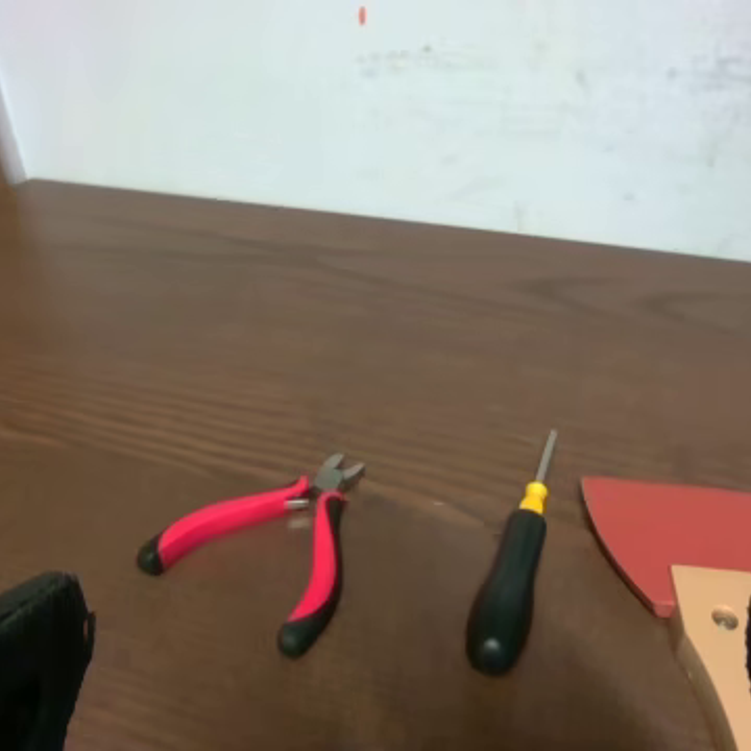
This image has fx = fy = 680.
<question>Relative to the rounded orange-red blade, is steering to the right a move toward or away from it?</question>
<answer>toward</answer>
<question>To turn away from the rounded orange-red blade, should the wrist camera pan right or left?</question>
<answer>left</answer>
